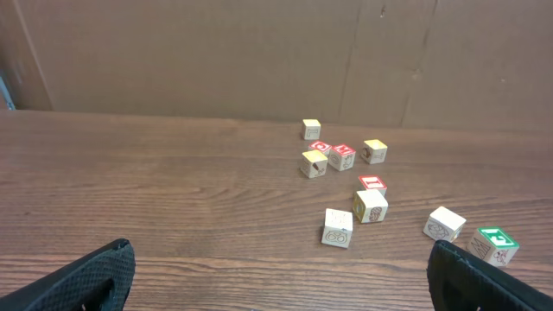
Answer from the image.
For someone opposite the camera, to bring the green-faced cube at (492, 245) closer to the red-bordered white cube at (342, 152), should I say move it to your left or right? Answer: Right.
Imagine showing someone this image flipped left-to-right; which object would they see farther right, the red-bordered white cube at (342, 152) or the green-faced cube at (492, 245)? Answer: The red-bordered white cube.
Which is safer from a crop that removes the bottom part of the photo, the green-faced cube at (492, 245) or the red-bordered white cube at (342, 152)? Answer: The red-bordered white cube.
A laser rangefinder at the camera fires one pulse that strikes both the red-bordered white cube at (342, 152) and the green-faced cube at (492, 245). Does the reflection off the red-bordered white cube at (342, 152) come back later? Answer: Yes.
